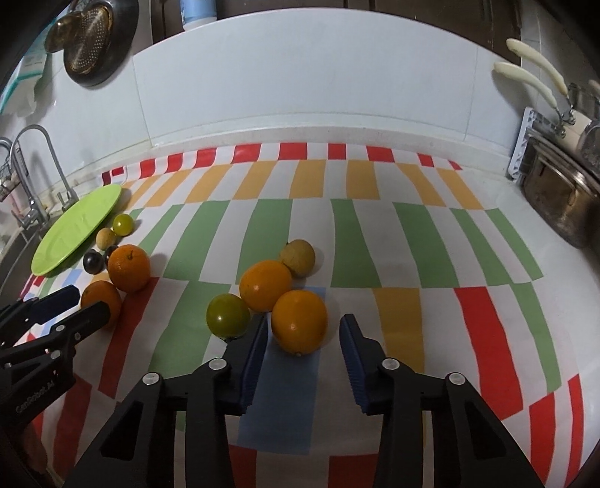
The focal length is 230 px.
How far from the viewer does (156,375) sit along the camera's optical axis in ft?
0.207

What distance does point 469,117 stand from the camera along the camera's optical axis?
0.886 ft

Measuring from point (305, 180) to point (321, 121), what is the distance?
0.129 m

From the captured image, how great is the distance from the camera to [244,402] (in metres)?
0.065

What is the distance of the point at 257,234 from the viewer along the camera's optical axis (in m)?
0.204

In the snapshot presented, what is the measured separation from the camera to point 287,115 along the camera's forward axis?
0.314m

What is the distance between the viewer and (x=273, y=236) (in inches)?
7.91

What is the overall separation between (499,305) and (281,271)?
17.7 centimetres

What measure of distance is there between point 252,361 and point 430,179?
311 millimetres

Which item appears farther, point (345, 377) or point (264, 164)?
point (264, 164)

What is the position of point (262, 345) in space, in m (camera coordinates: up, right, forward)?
(-0.041, -0.019, 0.104)

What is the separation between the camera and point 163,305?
152mm

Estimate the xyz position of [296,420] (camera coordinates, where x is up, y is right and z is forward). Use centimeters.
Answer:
(-8.5, -0.4, 10.0)

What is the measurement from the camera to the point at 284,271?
14.2 cm

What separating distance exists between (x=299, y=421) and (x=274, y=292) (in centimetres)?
7.6

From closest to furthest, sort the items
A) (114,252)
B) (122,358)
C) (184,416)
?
(184,416), (122,358), (114,252)

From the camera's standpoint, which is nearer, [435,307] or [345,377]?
[345,377]

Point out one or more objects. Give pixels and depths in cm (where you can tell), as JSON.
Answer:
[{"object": "striped cloth", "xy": [375, 233], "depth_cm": 20.0}, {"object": "small orange", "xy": [299, 321], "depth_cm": 11.5}, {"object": "steel pot", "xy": [563, 202]}, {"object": "green fruit", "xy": [227, 314], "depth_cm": 12.2}, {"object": "tan fruit", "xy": [297, 258], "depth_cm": 15.4}]
